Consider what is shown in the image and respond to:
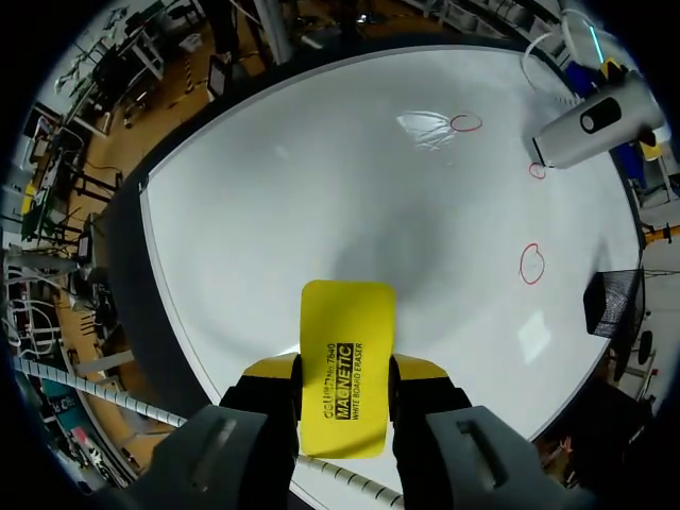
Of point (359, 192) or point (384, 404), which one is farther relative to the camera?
point (359, 192)

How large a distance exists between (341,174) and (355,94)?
0.348 ft

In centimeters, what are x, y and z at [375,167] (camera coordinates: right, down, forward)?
(2.7, -8.2, 18.6)

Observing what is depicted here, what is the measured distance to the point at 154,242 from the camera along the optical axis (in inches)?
7.42

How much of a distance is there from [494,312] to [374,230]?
138mm

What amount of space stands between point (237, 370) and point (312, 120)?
0.835 ft

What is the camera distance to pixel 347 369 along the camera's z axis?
0.098 metres

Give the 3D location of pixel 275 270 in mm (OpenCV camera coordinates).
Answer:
(-59, 9, 182)

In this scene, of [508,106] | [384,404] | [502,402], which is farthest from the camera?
[508,106]

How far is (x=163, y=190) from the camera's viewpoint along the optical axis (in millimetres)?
193

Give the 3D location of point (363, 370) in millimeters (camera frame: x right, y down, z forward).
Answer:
(9, 53, 98)

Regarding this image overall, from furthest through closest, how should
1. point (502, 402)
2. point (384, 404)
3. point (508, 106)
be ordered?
1. point (508, 106)
2. point (502, 402)
3. point (384, 404)

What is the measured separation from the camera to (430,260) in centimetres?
17.9

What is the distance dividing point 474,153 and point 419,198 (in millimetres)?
89

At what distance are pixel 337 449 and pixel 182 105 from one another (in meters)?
1.833

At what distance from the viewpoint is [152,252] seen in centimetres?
18.8

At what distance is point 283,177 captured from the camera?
18.8 centimetres

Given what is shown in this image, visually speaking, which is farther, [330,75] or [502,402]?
[330,75]

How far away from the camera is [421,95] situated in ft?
0.631

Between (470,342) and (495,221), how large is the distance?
0.117 meters

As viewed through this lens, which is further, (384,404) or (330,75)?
(330,75)

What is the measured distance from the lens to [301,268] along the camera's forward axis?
0.181m

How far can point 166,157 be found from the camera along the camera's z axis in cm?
19.8
